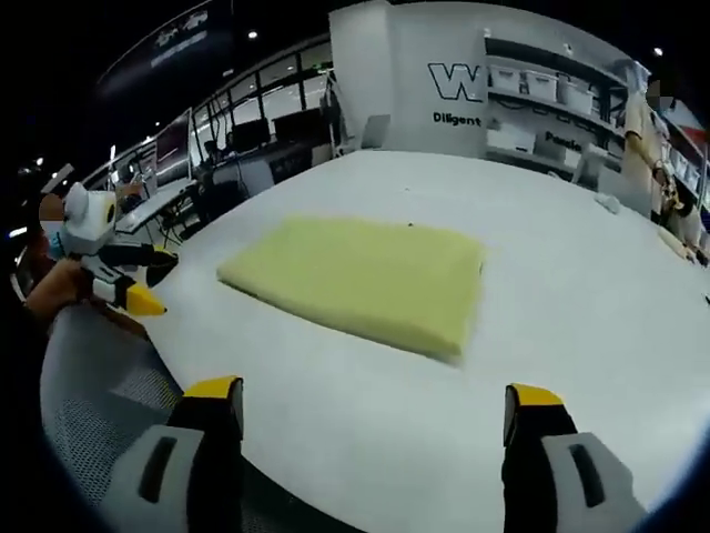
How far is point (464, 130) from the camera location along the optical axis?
2.041 metres

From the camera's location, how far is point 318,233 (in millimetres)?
397

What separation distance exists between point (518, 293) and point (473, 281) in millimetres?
63

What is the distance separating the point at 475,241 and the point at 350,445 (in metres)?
0.328

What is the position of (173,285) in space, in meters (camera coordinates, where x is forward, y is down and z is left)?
(0.335, 0.015, 0.371)

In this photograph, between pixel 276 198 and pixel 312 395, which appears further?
pixel 276 198

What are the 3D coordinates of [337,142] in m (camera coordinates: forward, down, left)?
(2.362, -1.558, 0.341)

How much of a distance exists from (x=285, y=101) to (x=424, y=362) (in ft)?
14.241

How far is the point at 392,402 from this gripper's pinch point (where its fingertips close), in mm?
66

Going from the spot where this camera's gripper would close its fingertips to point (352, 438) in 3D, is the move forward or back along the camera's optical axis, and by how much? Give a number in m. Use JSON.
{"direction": "forward", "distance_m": 0.024}

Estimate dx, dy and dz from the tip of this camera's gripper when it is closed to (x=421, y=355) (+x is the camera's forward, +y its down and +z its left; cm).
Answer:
(7.8, 1.7, -3.9)

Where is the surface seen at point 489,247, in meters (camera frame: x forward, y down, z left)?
(0.332, -0.049, -0.193)

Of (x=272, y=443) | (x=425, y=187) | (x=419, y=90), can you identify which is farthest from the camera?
(x=419, y=90)

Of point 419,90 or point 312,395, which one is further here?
point 419,90

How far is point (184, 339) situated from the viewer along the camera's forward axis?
0.237 metres

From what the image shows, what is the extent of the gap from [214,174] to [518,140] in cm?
324.0

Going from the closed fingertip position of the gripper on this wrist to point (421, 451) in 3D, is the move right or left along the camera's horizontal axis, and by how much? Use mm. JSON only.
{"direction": "right", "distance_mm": 29}

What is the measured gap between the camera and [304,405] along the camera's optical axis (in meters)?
0.175

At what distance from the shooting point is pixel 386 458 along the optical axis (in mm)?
136

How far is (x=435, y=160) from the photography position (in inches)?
32.91

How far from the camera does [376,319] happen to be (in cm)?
24.4

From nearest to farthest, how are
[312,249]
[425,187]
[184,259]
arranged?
[312,249], [184,259], [425,187]

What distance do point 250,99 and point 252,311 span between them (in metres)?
4.902

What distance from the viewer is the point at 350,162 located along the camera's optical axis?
2.904ft

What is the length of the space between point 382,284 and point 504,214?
0.335 meters

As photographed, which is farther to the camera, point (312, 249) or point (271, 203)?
point (271, 203)

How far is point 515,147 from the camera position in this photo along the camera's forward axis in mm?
1528
